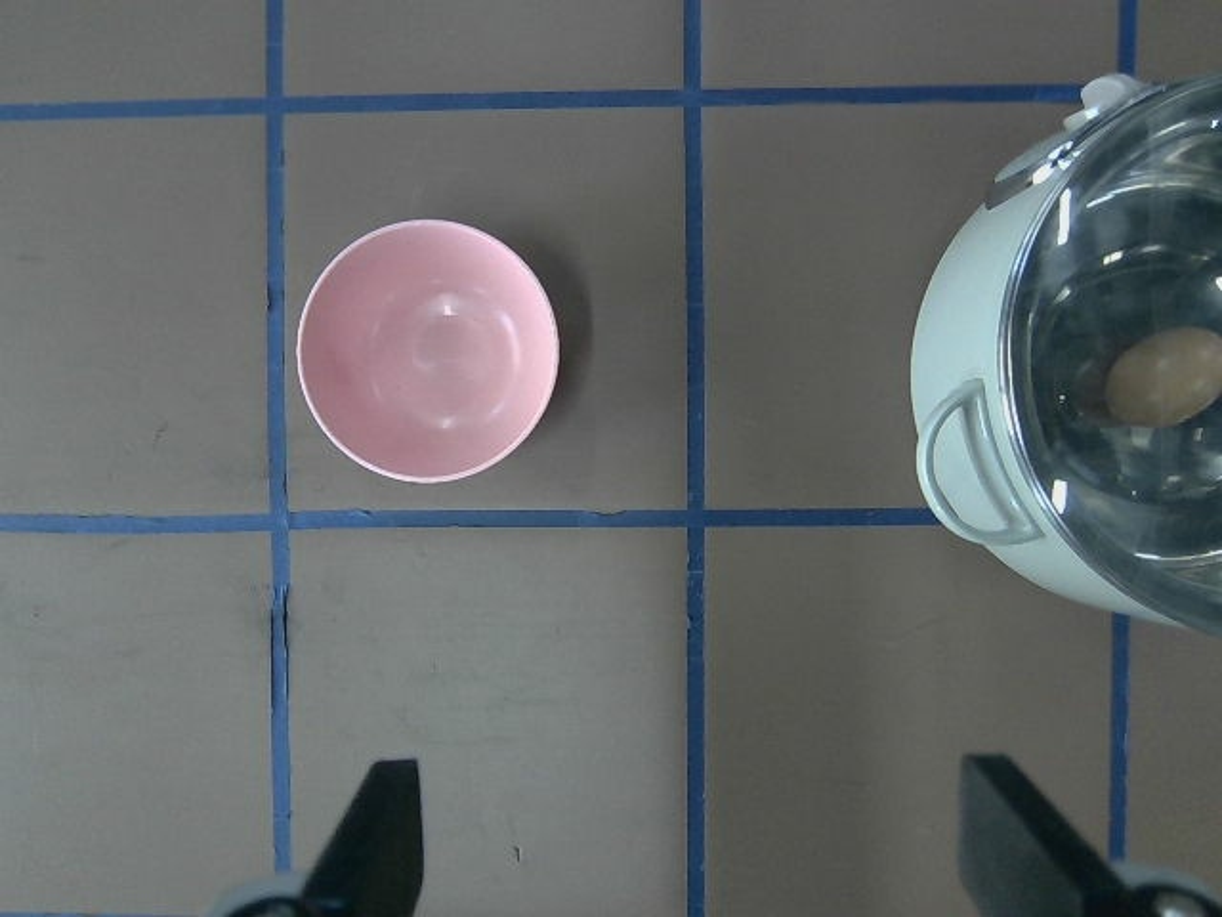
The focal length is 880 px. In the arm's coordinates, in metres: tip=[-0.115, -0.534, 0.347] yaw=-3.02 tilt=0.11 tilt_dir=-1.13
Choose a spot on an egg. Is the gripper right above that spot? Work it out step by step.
Egg: at (1165, 381)
Going straight down, the gripper lands at: (658, 559)
Offset right in the picture ≈ 0.255 m
Offset up in the picture ≈ 0.096 m
Picture right, in the arm's axes = (cos(yaw), sin(yaw)) = (cos(-3.02), sin(-3.02)) = (-0.993, -0.121)
Picture up, in the arm's axes = (-sin(yaw), cos(yaw)) = (0.121, -0.993)
Move = offset right * picture right + offset up * picture up = 0.255 * (-0.993, -0.121) + 0.096 * (0.121, -0.993) = (-0.242, -0.126) m
Goal = tip + move = (-0.115, -0.534) + (-0.242, -0.126) = (-0.357, -0.660) m
Length of the move = sqrt((-0.242)^2 + (-0.126)^2) = 0.273 m
Lined up (within 0.02 m)? 0.273 >= 0.02, so no
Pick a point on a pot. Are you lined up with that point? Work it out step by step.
Pot: at (1066, 342)
Going straight down, the gripper lands at: (658, 559)
Offset right in the picture ≈ 0.208 m
Offset up in the picture ≈ 0.116 m
Picture right, in the arm's axes = (cos(yaw), sin(yaw)) = (cos(-3.02), sin(-3.02)) = (-0.993, -0.121)
Picture up, in the arm's axes = (-sin(yaw), cos(yaw)) = (0.121, -0.993)
Move = offset right * picture right + offset up * picture up = 0.208 * (-0.993, -0.121) + 0.116 * (0.121, -0.993) = (-0.193, -0.140) m
Goal = tip + move = (-0.115, -0.534) + (-0.193, -0.140) = (-0.308, -0.674) m
Length of the move = sqrt((-0.193)^2 + (-0.140)^2) = 0.238 m
Lined up (within 0.02 m)? 0.238 >= 0.02, so no
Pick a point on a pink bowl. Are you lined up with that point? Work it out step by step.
Pink bowl: at (426, 335)
Going straight down, the gripper lands at: (658, 559)
Offset right in the picture ≈ -0.131 m
Offset up in the picture ≈ 0.129 m
Picture right, in the arm's axes = (cos(yaw), sin(yaw)) = (cos(-3.02), sin(-3.02)) = (-0.993, -0.121)
Picture up, in the arm's axes = (-sin(yaw), cos(yaw)) = (0.121, -0.993)
Move = offset right * picture right + offset up * picture up = -0.131 * (-0.993, -0.121) + 0.129 * (0.121, -0.993) = (0.146, -0.112) m
Goal = tip + move = (-0.115, -0.534) + (0.146, -0.112) = (0.031, -0.646) m
Length of the move = sqrt(0.146^2 + (-0.112)^2) = 0.184 m
Lined up (within 0.02 m)? 0.184 >= 0.02, so no
